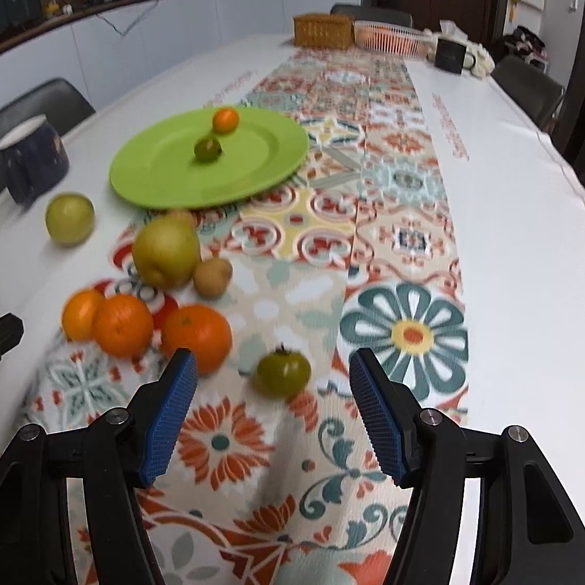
A guess about which side of the green tomato at (281,375) the black mug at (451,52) is on turned out incorrect. Which side was guessed, right or left?
[1] right [2] left
[2]
Suppose the black mug is rotated so it points at the green tomato at (281,375). Does it then point left or right in the camera's view?
[1] left [2] right
[1]
